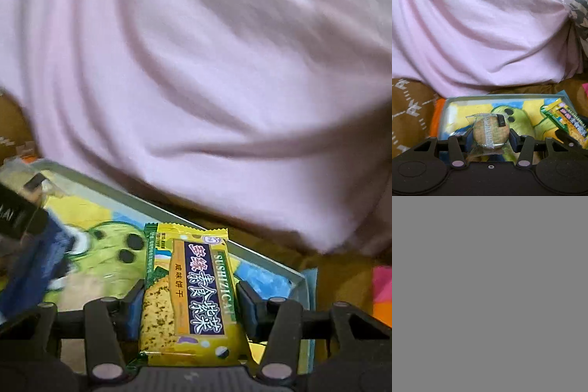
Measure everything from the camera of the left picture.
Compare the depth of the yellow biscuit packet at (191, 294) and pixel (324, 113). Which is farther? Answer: Pixel (324, 113).
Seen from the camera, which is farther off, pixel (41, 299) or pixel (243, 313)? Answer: Pixel (41, 299).
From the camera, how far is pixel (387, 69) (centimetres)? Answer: 34.4cm.
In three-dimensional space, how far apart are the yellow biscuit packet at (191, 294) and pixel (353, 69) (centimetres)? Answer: 42.0cm.
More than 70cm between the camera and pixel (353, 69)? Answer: No.
